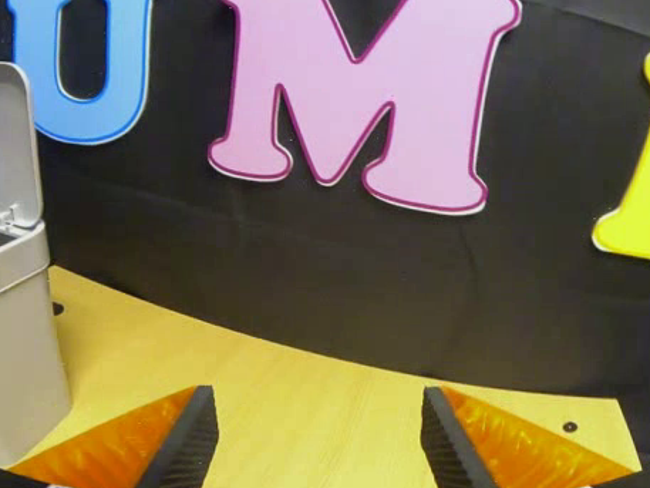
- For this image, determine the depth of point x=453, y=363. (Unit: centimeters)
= 63.6
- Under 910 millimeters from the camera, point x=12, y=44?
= Yes
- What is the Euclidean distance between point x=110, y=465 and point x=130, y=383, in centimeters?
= 51.8
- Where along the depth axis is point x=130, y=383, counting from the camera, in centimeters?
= 54.6
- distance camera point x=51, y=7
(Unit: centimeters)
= 50.8
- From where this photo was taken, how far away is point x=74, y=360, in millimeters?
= 560
